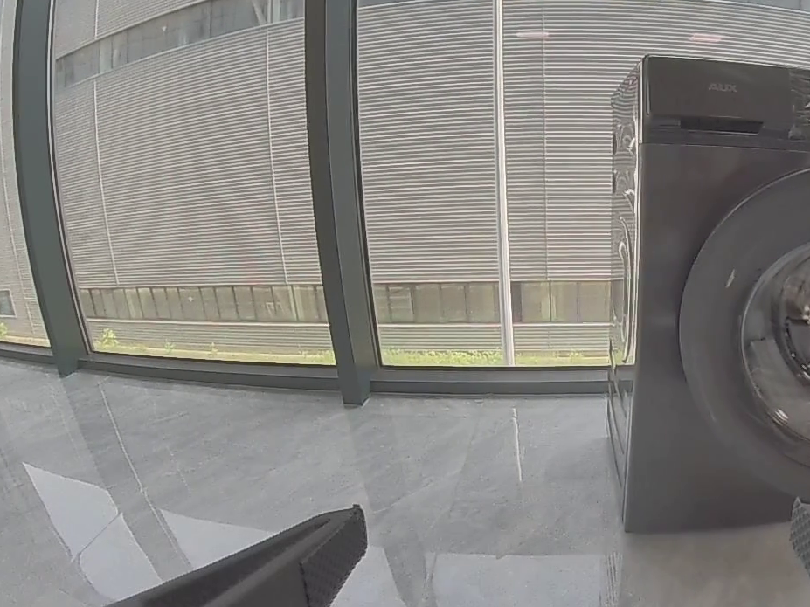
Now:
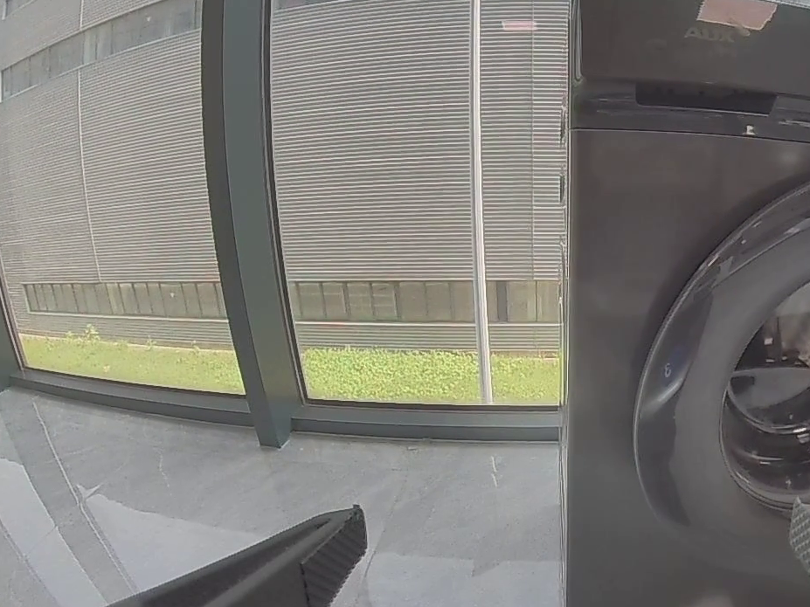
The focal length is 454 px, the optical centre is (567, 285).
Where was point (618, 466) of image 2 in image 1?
[667, 360]
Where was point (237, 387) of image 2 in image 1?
[316, 357]
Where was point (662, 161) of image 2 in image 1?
[695, 162]
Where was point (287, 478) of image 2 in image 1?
[370, 430]
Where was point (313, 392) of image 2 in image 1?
[387, 359]
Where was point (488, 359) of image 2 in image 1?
[541, 325]
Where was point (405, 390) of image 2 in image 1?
[469, 354]
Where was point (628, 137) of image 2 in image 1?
[675, 148]
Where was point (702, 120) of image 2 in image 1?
[718, 138]
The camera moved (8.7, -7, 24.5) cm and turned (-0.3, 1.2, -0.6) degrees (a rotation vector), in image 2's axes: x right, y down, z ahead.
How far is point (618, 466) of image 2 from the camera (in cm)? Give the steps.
In image 1: (667, 360)
Lens distortion: too large to triangulate
Depth ≈ 43.7 cm
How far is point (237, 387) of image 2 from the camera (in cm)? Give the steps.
In image 1: (316, 357)
Lens distortion: too large to triangulate
Depth ≈ 110.6 cm
